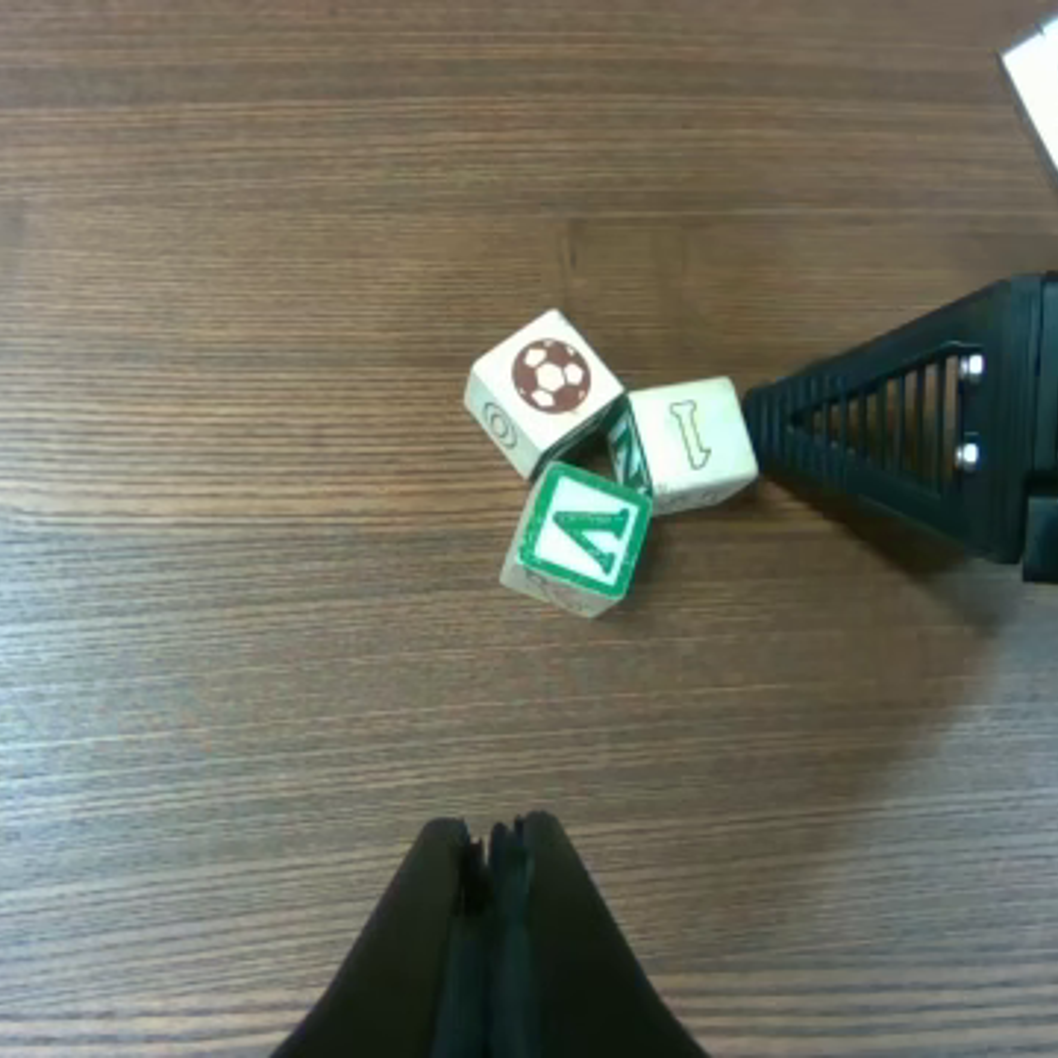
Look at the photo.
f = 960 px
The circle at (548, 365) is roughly 2 cm across.
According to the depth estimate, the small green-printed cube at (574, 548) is 24 cm from the camera.
